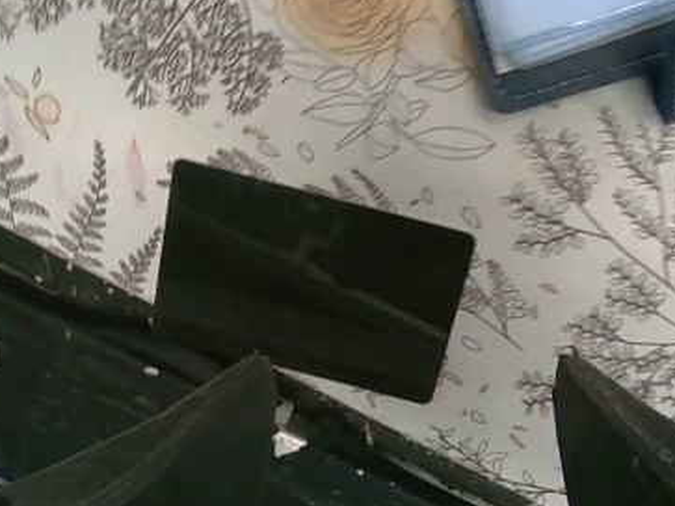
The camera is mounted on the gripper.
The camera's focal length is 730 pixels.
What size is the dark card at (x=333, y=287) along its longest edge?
roughly 0.084 m
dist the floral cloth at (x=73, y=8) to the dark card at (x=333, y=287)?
roughly 0.100 m
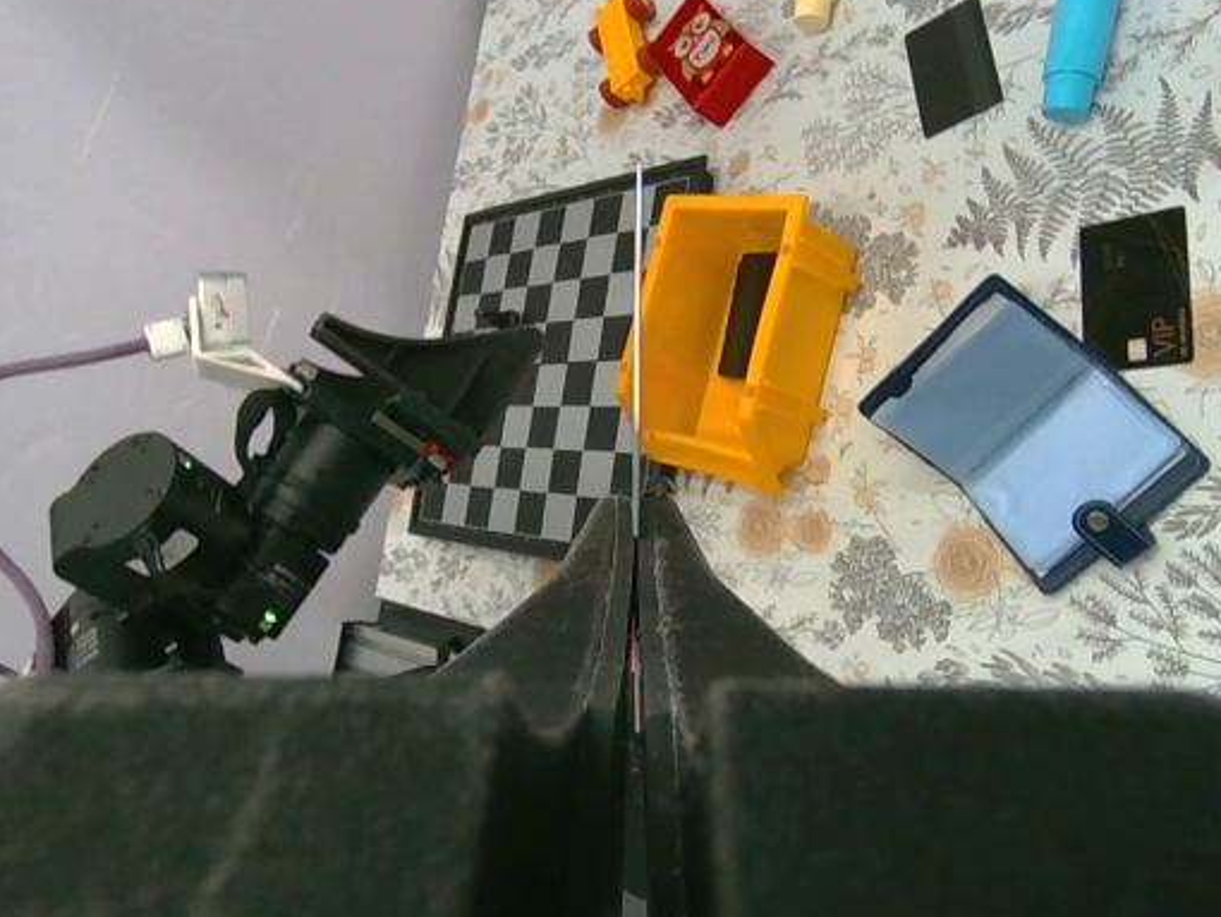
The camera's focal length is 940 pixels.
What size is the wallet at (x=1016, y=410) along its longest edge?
roughly 0.147 m
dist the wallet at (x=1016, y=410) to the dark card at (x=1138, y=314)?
roughly 0.079 m
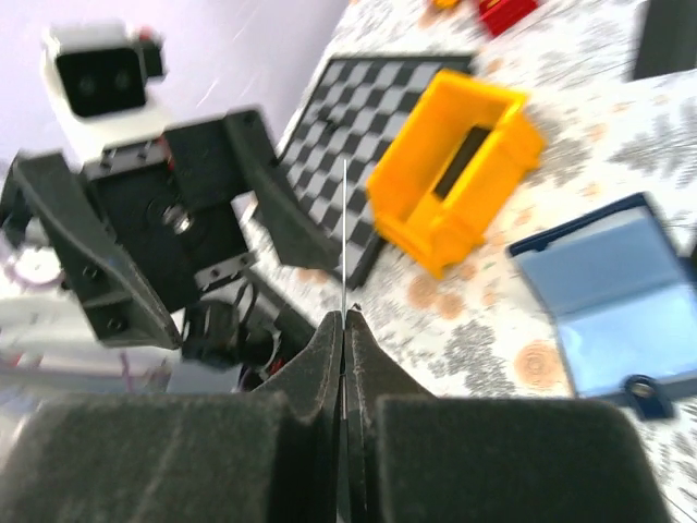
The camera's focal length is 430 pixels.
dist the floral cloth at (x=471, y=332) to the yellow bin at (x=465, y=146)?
roughly 0.211 m
